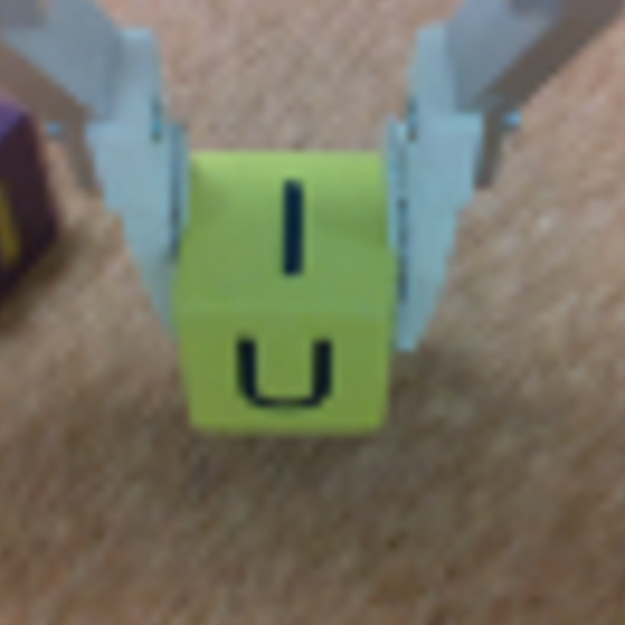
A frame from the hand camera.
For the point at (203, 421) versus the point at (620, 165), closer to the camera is the point at (203, 421).
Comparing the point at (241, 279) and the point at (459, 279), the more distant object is the point at (459, 279).
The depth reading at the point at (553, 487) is 18.6 centimeters.
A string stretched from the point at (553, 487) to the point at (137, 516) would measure 7.7 centimeters.
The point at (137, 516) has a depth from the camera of 18.2 centimeters.
